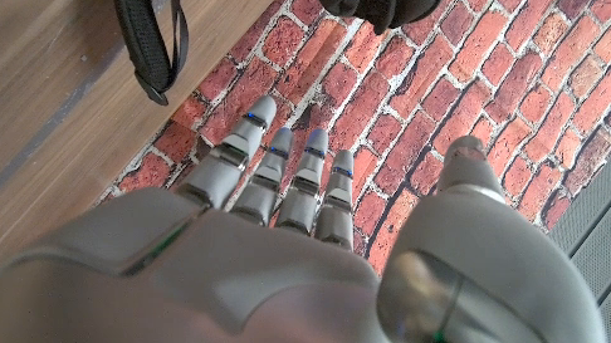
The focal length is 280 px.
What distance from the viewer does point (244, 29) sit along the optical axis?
1.732 feet

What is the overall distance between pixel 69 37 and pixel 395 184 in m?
0.55

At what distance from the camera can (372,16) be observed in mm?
249

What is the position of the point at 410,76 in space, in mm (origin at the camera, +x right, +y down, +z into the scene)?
(234, -196, 593)

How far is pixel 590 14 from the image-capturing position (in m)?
0.60

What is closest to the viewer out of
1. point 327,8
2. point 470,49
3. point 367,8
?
point 327,8

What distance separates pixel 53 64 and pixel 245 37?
35.1 cm

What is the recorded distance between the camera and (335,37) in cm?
56.0

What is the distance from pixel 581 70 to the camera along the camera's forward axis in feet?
2.04

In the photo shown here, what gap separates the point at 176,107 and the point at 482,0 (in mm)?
686

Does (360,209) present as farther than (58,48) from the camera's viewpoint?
Yes

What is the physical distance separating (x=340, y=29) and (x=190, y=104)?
326 mm

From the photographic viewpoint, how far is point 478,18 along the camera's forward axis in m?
0.59

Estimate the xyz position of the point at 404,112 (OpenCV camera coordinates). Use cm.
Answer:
(22.1, -12.2, 60.0)

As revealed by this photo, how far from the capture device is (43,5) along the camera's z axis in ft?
0.68

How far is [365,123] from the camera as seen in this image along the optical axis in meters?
0.59

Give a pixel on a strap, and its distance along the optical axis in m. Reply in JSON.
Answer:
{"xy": [155, 28], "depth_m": 0.248}
